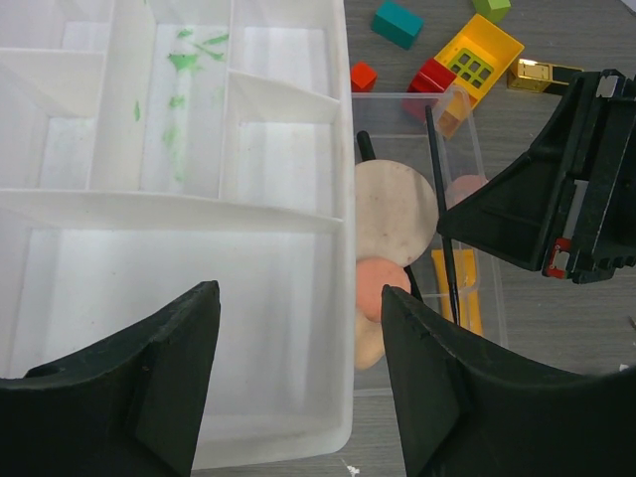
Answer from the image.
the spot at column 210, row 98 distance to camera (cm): 23.5
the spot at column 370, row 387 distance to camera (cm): 39.9
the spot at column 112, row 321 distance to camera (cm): 20.3
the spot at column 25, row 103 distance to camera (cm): 20.5
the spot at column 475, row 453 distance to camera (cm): 6.9
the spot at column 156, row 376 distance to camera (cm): 8.5
